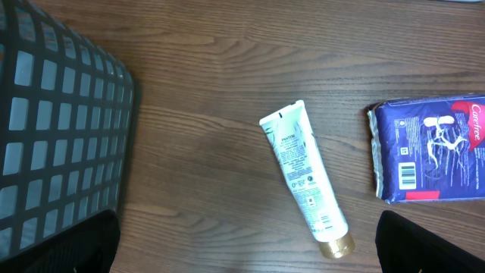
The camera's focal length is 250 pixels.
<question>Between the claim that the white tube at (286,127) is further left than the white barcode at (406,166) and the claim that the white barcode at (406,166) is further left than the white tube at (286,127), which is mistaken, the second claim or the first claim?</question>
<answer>the second claim</answer>
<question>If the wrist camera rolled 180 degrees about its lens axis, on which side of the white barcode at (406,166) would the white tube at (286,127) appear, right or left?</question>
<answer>right</answer>
